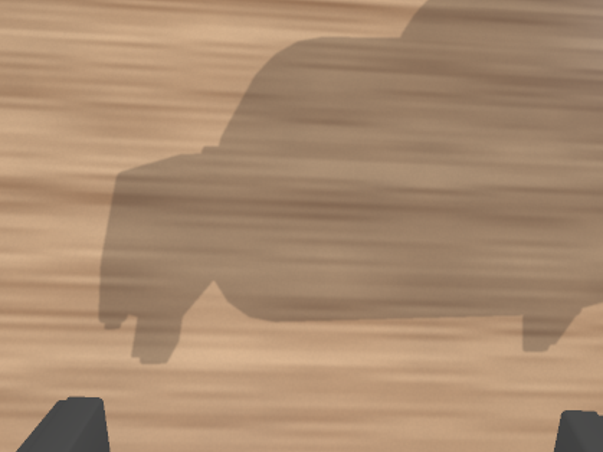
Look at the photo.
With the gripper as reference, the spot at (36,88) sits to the left.
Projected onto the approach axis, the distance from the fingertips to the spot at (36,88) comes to 71mm.
